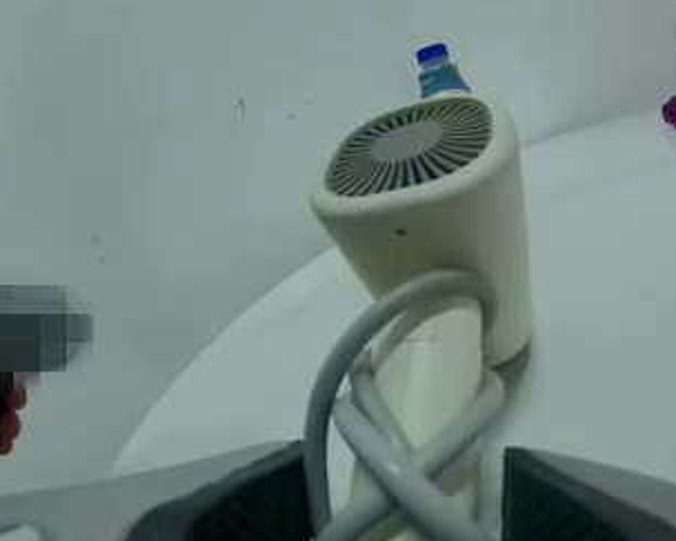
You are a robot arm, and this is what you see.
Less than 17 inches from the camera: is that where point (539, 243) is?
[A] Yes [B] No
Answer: [A] Yes
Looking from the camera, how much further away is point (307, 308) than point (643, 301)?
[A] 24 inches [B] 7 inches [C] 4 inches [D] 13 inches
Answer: [B] 7 inches
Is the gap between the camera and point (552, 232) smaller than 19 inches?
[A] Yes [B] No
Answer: [A] Yes
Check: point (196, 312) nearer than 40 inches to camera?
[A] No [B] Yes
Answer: [B] Yes
